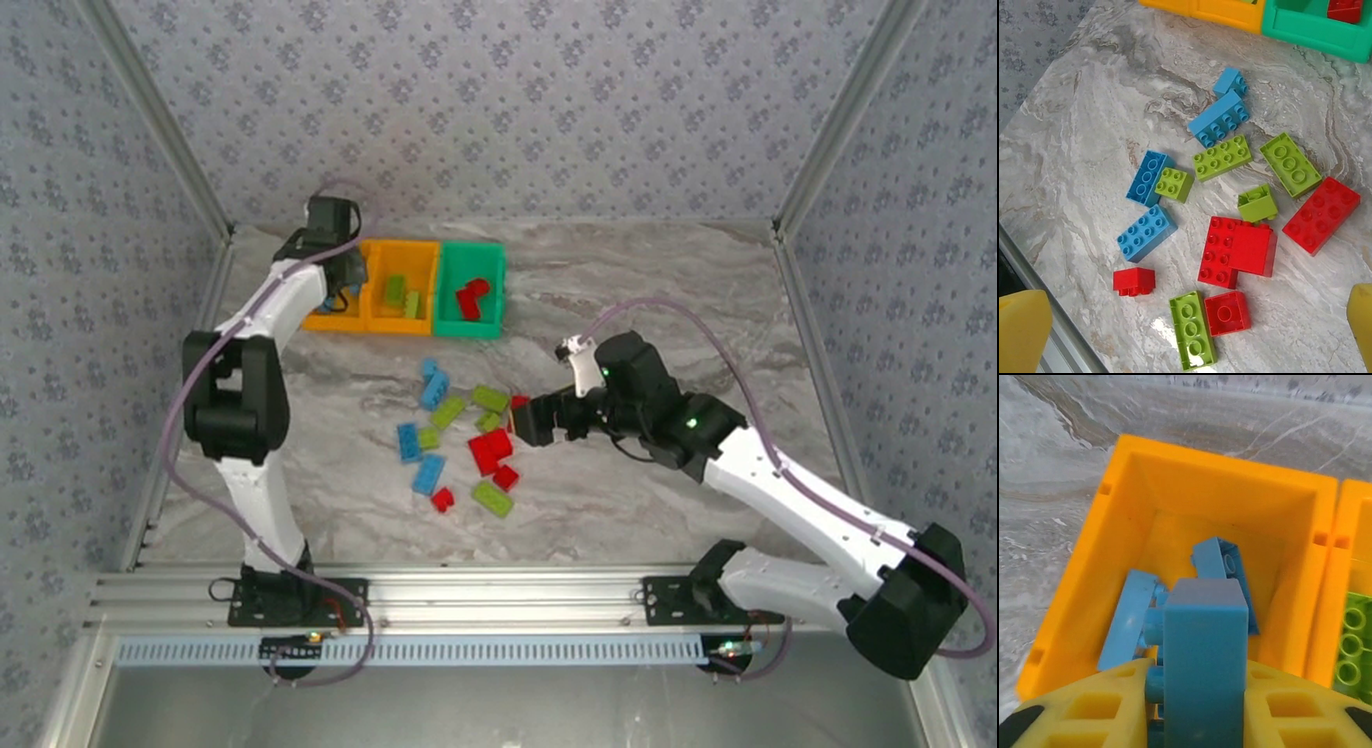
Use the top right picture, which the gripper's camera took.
the red lego near (1226,313) width across:
36 mm.
depth reading for the red lego near (1226,313):
264 mm.
